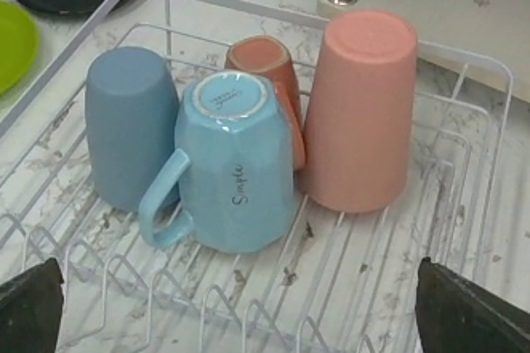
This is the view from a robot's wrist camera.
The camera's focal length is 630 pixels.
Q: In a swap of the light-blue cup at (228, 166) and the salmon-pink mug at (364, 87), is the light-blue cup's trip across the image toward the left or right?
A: Right
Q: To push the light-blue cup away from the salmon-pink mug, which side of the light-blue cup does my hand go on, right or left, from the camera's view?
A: Right
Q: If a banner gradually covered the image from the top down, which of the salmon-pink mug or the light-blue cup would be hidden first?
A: The salmon-pink mug
